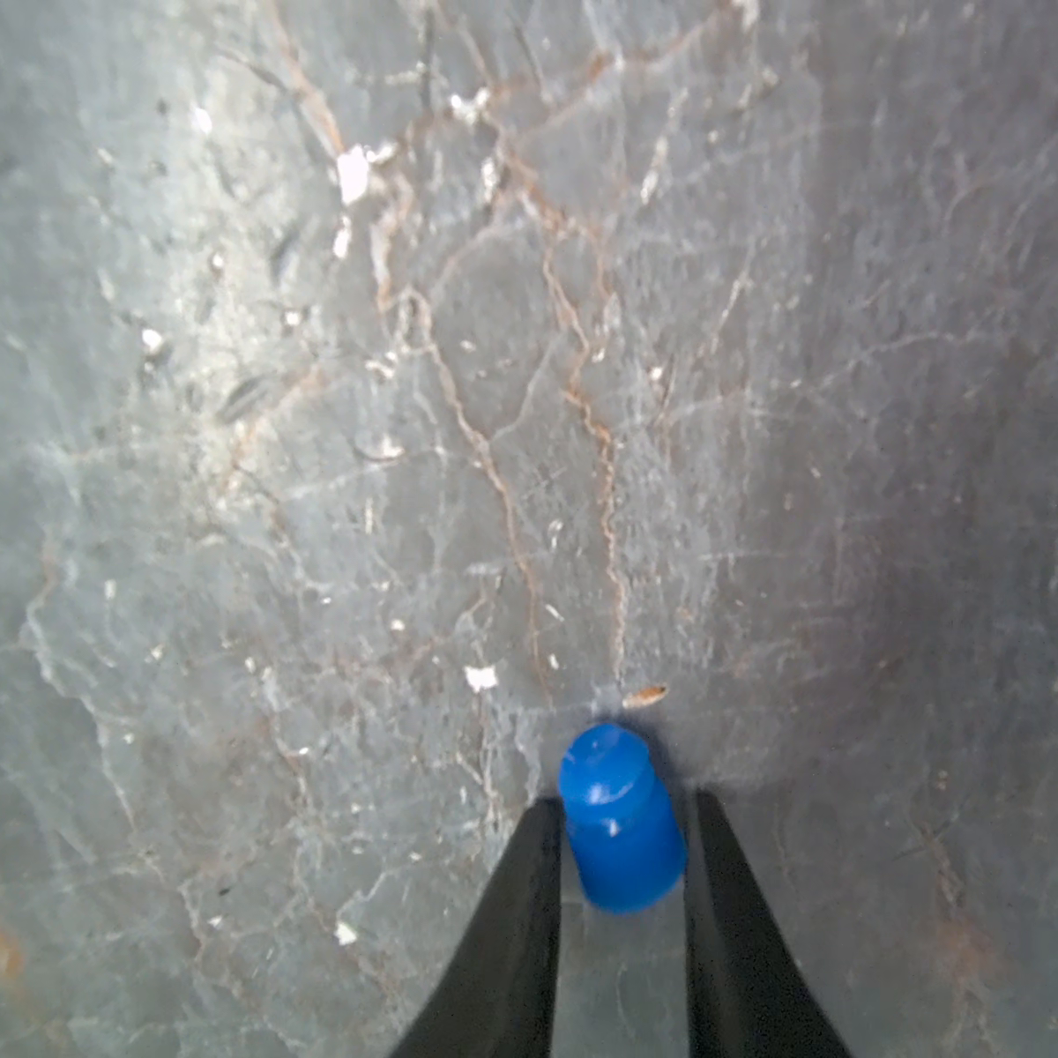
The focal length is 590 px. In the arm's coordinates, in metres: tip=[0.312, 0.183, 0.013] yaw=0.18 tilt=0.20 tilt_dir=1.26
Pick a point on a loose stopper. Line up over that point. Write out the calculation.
Loose stopper: pixel (621, 838)
Where the gripper would land: (616, 851)
Gap right in the image ≈ -0.001 m
Gap up in the image ≈ 0.007 m
Image right, in the arm's axes = (cos(yaw), sin(yaw)) = (cos(0.18), sin(0.18)) = (0.984, 0.179)
Image up, in the arm's axes = (-sin(yaw), cos(yaw)) = (-0.179, 0.984)
Move = gap right * image right + gap up * image up = -0.001 * (0.984, 0.179) + 0.007 * (-0.179, 0.984) = (-0.002, 0.007) m
Target = tip + move = (0.312, 0.183) + (-0.002, 0.007) = (0.310, 0.190) m
Distance to move = sqrt((-0.002)^2 + 0.007^2) = 0.007 m
Lined up before moving (within 0.02 m)? 0.007 < 0.02, so yes
